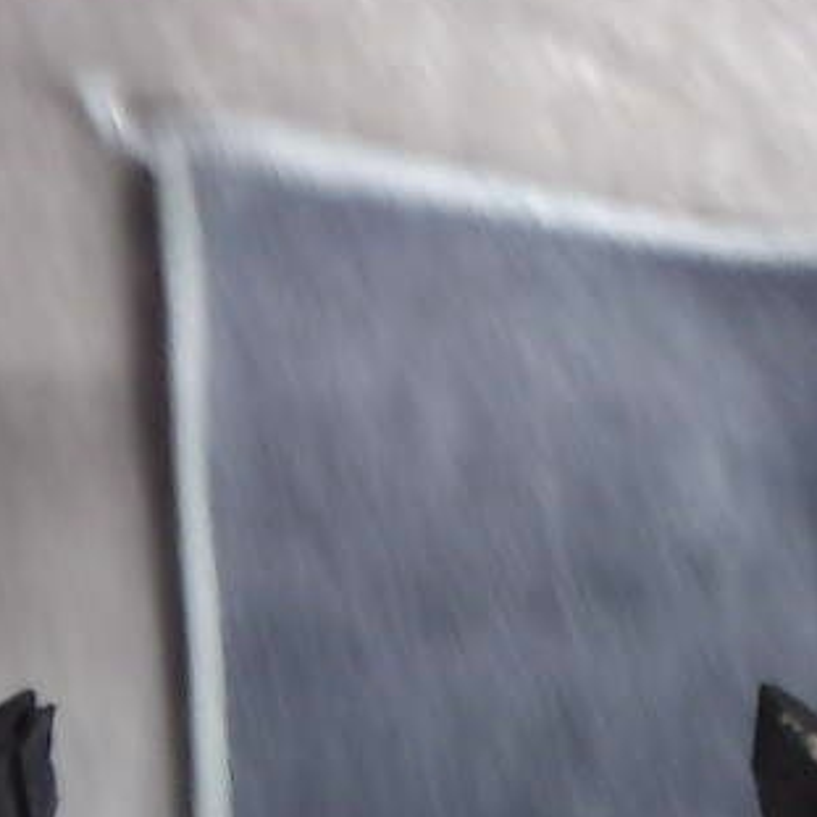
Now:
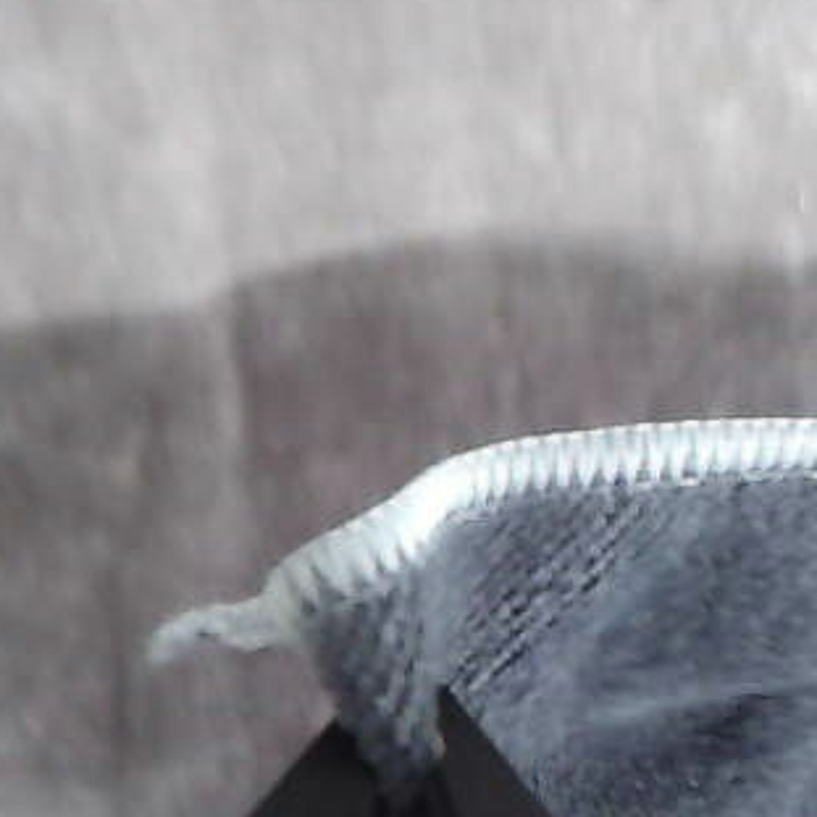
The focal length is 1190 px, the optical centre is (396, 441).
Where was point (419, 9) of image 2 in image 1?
[427, 123]
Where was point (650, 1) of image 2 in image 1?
[571, 164]
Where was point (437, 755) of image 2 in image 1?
on the gripper
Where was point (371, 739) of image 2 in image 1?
on the gripper
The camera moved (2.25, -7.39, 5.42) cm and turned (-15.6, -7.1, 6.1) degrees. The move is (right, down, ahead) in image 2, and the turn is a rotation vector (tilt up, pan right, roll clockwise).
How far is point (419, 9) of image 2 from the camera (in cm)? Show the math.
In image 1: (427, 123)
Lens distortion: small
With the camera's turn undone = (427, 123) rotated by (15.6, 7.1, -6.1) degrees = (532, -277)
Shift in y = -277 - 9 = -286 px
Pixels from centre = -277 - 441 = -718 px
Depth = (focal length * move down - pixels from centre * move ahead) / shift = (1190 * (-7.39) - (-718) * 5.42) / (-286) = (-8794.1 - (-3891.56)) / (-286) = -4902.54 / (-286) = 17.1 cm
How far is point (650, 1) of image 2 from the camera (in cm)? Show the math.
In image 1: (571, 164)
Lens distortion: small
With the camera's turn undone = (571, 164) rotated by (15.6, 7.1, -6.1) degrees = (701, -253)
Shift in y = -253 - 1 = -254 px
Pixels from centre = -253 - 441 = -694 px
Depth = (focal length * move down - pixels from centre * move ahead) / shift = (1190 * (-7.39) - (-694) * 5.42) / (-254) = (-8794.1 - (-3761.48)) / (-254) = -5032.62 / (-254) = 19.8 cm
